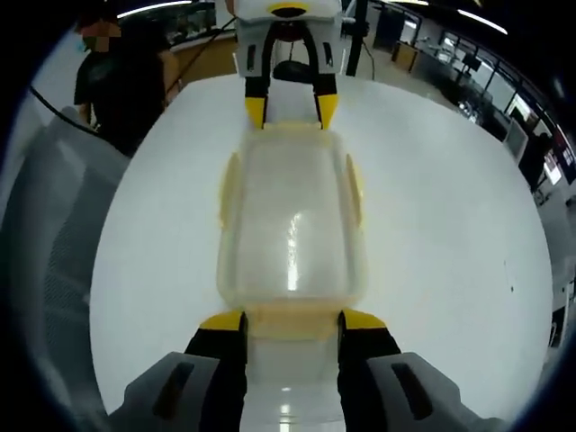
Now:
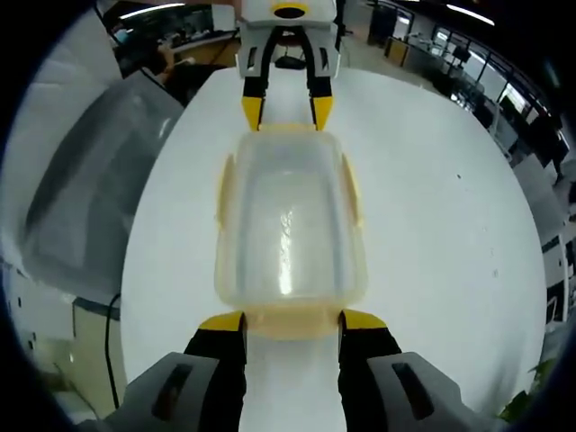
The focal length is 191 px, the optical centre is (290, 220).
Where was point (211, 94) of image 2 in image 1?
[167, 135]
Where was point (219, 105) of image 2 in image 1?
[169, 166]
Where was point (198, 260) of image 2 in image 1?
out of view
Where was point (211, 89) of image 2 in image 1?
[170, 121]
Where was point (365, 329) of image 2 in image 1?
on the gripper
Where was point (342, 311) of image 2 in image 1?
on the gripper
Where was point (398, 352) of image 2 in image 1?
on the gripper
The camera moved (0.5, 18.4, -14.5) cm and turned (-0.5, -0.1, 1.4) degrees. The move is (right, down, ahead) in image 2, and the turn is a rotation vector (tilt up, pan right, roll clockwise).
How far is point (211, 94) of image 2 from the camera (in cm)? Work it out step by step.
In image 1: (167, 135)
Lens distortion: too large to triangulate
Depth ~ 36.7 cm
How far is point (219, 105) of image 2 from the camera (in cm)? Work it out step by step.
In image 1: (169, 166)
Lens distortion: too large to triangulate
Depth ~ 33.7 cm
